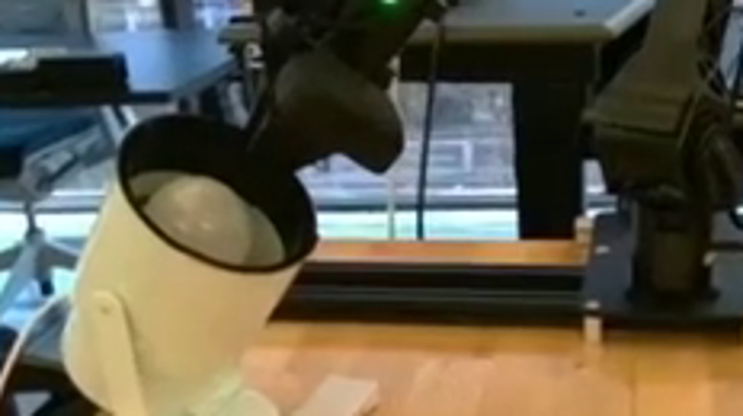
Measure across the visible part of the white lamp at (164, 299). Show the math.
Real size ≈ 9.9 cm
Opposite edges: (75, 283), (267, 318)
Size in the image = √((267 - 75)² + (318 - 283)²) = 195 px
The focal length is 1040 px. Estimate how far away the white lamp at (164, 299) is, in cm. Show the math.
Depth = focal length · real size / size in the image = 1040 · 9.9 / 195 = 52.8 cm
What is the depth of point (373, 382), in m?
0.684
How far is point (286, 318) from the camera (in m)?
0.785
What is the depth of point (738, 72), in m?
1.062
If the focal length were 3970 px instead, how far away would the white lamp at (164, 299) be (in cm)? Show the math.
Depth = focal length · real size / size in the image = 3970 · 9.9 / 195 = 201.6 cm
